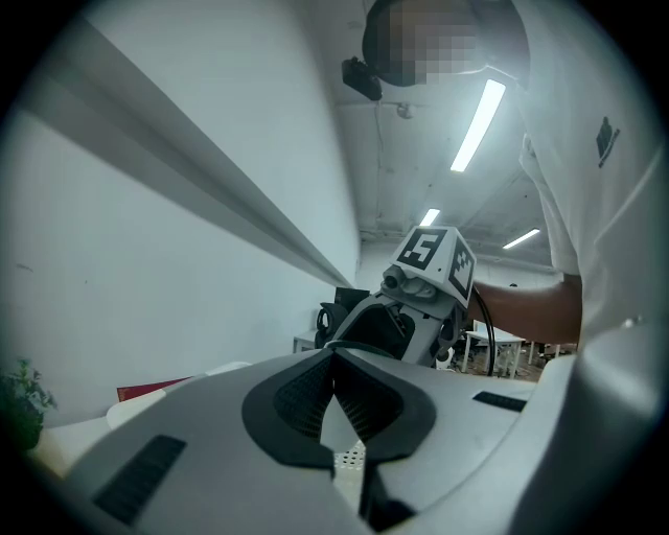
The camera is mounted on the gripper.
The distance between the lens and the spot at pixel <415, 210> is 3.53 metres.
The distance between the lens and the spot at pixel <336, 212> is 1.81 metres.
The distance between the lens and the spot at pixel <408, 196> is 3.14 metres.
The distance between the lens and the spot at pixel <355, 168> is 2.54 metres.
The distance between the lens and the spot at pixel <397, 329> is 0.18 metres.
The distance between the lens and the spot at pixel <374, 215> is 3.93 metres.
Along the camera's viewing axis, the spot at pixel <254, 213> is 0.74 metres out.
